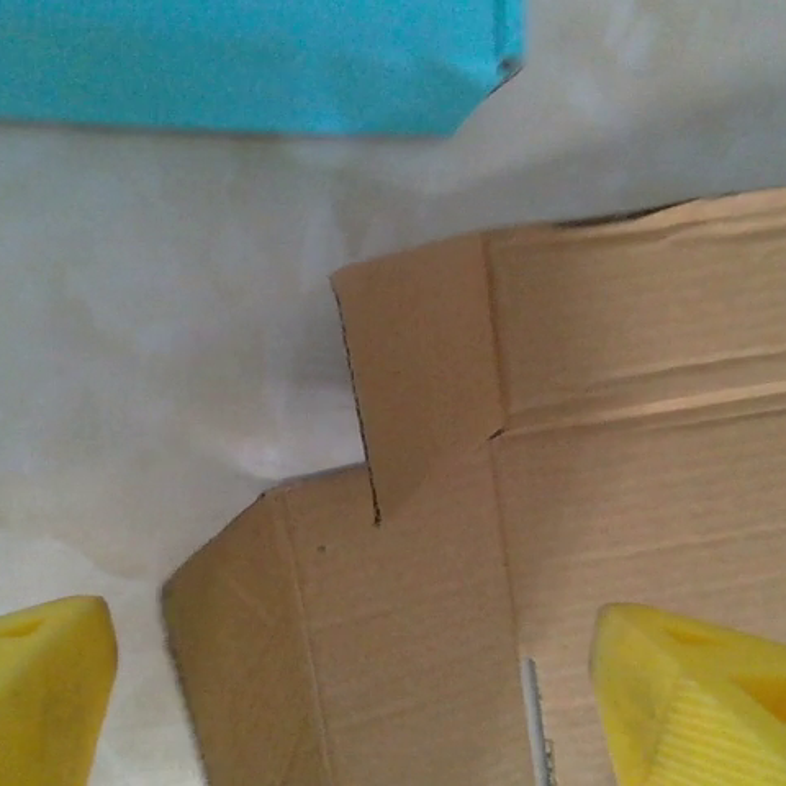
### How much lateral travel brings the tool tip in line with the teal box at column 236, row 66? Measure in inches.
Left: 0.8 in.

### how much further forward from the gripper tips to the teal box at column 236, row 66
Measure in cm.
5.5 cm.

